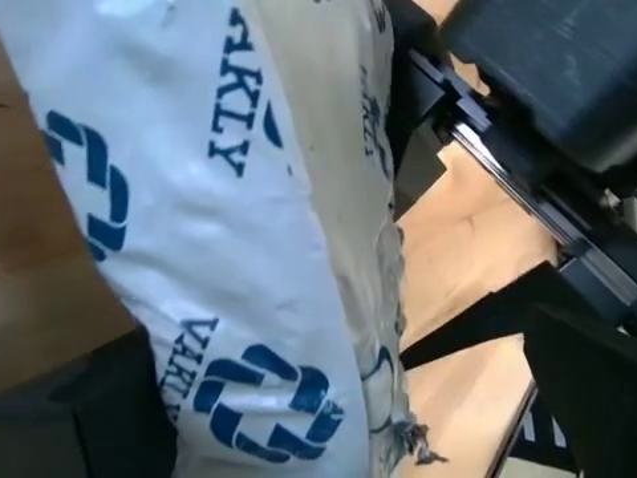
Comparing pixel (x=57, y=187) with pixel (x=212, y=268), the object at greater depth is pixel (x=57, y=187).
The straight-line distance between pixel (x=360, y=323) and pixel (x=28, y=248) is 8.8 cm.
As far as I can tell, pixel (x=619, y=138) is 7.5 cm from the camera.
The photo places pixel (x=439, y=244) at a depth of 30.1 cm.
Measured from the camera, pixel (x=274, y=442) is 7.8 cm away.
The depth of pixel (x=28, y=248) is 11.0 cm.
